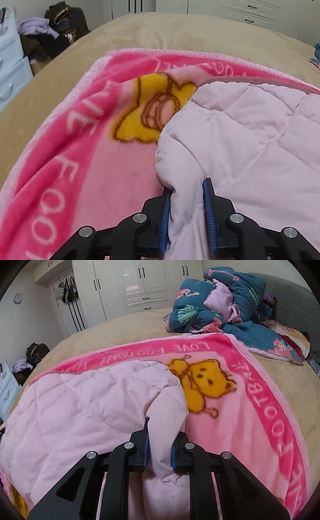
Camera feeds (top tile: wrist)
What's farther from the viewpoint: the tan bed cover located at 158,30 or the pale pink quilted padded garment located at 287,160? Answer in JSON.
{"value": "tan bed cover"}
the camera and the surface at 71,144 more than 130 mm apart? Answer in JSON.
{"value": true}
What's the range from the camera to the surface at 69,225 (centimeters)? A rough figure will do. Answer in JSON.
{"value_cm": 16}
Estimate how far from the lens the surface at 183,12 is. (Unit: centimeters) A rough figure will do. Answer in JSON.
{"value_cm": 188}
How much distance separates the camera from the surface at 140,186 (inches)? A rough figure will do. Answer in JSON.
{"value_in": 8}
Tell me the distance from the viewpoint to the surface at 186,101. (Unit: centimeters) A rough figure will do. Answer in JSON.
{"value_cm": 31}
